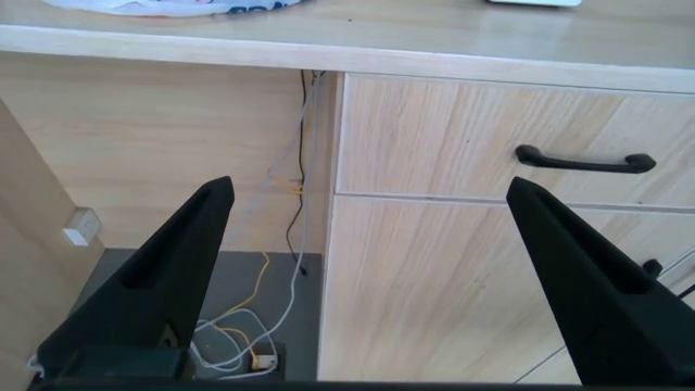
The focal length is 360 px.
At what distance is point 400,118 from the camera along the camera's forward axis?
0.282 m

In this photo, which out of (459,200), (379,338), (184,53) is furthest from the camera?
(379,338)

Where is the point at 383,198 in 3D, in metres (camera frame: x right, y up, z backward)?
(0.033, 0.006, -0.351)

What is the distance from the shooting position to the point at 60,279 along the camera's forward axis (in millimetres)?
1012

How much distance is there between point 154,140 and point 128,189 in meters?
0.221

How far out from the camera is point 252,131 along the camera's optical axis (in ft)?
2.916

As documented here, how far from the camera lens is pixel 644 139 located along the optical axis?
30.6cm

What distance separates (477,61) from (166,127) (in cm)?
83.0

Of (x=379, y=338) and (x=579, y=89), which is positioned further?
(x=379, y=338)

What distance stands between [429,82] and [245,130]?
707mm

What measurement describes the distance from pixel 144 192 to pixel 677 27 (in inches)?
45.29

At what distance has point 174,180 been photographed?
1008 millimetres

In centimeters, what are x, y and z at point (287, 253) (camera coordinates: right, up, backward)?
(-21.9, -17.0, -125.2)

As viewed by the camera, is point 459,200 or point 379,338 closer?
point 459,200

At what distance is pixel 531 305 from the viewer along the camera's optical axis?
1.745ft

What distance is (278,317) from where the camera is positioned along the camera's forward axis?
111.2 cm

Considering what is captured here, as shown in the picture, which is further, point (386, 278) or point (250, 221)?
point (250, 221)

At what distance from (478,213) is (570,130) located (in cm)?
11.4

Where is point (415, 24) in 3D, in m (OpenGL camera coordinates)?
(0.053, 0.148, -0.293)

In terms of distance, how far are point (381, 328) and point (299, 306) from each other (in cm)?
60.4

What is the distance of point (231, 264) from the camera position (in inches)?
47.92

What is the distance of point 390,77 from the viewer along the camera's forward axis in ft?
0.841

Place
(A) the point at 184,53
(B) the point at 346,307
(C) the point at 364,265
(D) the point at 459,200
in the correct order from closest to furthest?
(A) the point at 184,53 < (D) the point at 459,200 < (C) the point at 364,265 < (B) the point at 346,307
